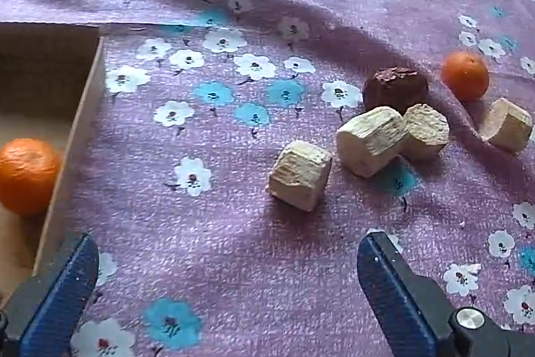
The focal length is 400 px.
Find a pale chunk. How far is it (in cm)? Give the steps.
Position in the image: (299, 173)
Edge pixels: (287, 203), (313, 145)
Span in pixels = sqrt((313 - 287)^2 + (203 - 145)^2) = 64 px
True span: about 2.9 cm
Distance from the camera = focal length * true span / span in pixels = 400 * 2.9 / 64 = 18.1 cm
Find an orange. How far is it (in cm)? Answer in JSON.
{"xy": [23, 170], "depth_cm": 15.3}
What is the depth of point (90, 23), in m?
0.25
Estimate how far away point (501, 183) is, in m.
0.19
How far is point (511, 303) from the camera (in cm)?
14.7
